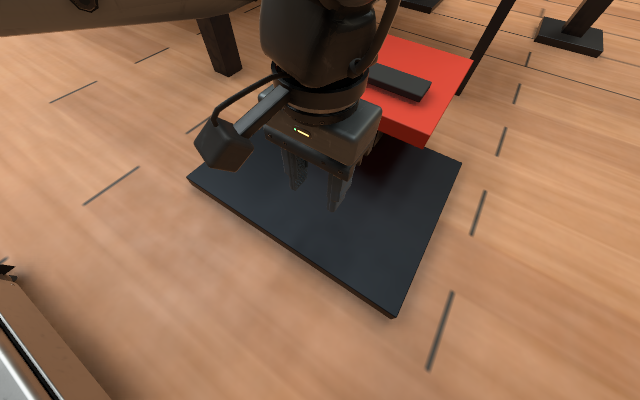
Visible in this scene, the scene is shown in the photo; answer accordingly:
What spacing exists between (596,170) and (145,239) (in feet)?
3.37

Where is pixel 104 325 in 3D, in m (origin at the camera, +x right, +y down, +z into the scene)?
(-0.339, 0.197, 0.360)

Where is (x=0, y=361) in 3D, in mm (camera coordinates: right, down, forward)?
(-310, 157, 222)

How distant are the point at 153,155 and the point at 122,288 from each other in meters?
0.31

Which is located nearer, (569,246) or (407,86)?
(407,86)

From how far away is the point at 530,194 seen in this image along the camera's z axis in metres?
0.52

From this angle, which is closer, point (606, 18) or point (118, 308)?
point (118, 308)

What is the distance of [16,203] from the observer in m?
0.47

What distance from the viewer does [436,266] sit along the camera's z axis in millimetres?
423

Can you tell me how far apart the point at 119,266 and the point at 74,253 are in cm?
9.4

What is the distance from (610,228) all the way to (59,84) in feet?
4.79

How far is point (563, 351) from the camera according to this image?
357mm

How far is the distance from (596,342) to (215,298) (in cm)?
62.0

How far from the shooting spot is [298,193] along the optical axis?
0.47 meters

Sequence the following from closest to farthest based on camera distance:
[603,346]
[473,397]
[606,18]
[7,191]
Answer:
[473,397] < [603,346] < [7,191] < [606,18]

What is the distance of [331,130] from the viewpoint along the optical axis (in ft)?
0.56

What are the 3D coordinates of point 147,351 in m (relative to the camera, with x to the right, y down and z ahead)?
(-0.259, 0.227, 0.343)

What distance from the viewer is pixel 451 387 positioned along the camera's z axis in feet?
1.08

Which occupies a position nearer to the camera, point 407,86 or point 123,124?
point 407,86

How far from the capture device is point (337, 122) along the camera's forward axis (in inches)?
6.69

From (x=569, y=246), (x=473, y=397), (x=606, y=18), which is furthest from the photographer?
(x=606, y=18)

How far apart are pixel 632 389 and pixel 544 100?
0.73 metres

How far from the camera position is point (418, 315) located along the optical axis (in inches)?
14.91
